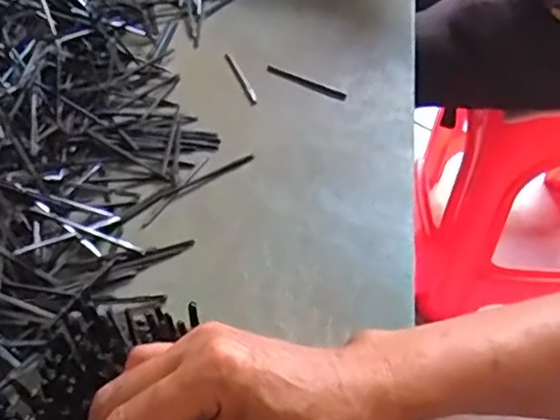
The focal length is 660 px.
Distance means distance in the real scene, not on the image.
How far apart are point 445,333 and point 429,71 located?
0.67 meters

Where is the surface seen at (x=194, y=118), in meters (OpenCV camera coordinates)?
(-0.086, -0.091, 0.663)

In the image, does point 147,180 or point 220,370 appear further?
point 147,180

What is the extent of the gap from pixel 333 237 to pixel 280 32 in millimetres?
319

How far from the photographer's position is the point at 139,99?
2.248 ft

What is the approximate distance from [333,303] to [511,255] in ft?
3.15

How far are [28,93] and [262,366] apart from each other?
1.428ft

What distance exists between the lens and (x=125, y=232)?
557mm

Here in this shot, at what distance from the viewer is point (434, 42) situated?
880 millimetres

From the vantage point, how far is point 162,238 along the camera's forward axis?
0.55 meters

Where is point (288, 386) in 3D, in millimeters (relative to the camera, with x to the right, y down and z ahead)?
(3, 68, 252)

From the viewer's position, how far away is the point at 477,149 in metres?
0.99

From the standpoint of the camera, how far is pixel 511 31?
33.04 inches

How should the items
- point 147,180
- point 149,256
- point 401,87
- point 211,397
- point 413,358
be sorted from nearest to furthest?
point 211,397, point 413,358, point 149,256, point 147,180, point 401,87

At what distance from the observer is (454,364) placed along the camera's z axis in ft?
0.93

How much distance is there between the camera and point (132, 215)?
1.859 ft

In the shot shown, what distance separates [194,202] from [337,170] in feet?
0.45

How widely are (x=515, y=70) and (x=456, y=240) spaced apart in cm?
34.1

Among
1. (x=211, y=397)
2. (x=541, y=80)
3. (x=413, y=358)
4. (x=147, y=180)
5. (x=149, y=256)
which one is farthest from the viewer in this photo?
(x=541, y=80)

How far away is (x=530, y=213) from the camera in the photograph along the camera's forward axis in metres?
1.43

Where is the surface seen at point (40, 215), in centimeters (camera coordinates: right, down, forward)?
(-19.1, 0.4, 53.0)

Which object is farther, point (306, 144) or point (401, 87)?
point (401, 87)

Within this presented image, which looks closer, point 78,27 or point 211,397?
point 211,397
